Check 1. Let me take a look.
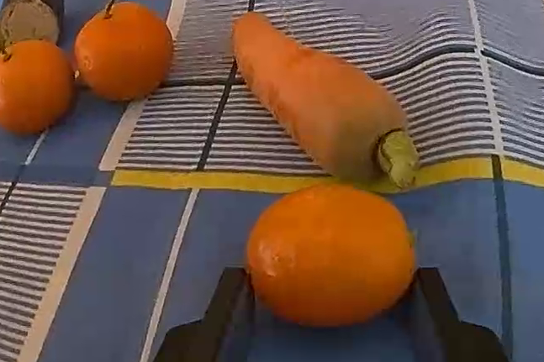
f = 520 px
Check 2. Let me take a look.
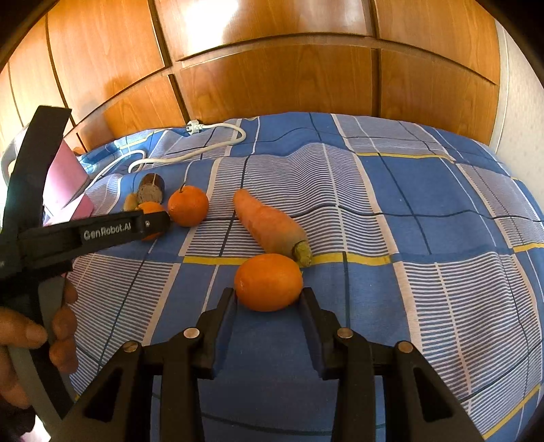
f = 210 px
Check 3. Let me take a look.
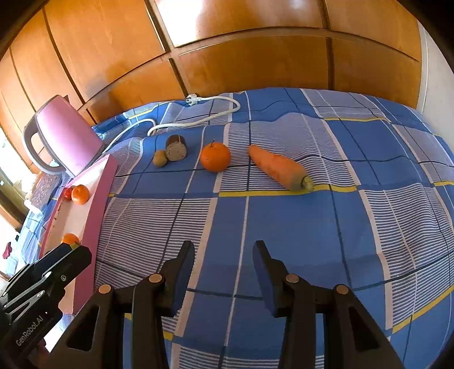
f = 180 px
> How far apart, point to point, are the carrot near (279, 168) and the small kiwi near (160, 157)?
17.8cm.
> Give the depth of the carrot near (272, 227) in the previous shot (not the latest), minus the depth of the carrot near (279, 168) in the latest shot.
-3.4cm.
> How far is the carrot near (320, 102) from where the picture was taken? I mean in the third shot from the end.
14.5cm.
